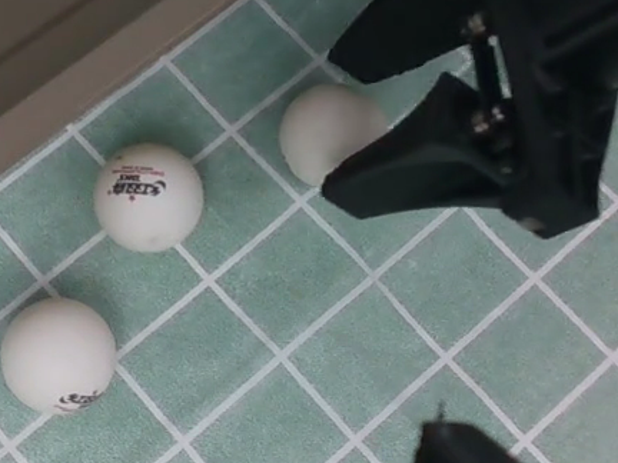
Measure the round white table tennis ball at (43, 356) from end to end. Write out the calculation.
Actual size ≈ 3.9 cm
Edges: (0, 356), (116, 356)
Size in pixels = 116 - 0 = 116 px
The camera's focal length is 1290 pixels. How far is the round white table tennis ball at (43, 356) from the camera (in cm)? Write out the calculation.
Depth = focal length × actual size / size in pixels = 1290 × 3.9 / 116 = 43.4 cm
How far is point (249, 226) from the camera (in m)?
0.490
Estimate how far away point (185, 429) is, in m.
0.461
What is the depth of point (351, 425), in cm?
46.5
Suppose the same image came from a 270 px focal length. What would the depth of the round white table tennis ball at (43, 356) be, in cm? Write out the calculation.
Depth = focal length × actual size / size in pixels = 270 × 3.9 / 116 = 9.1 cm
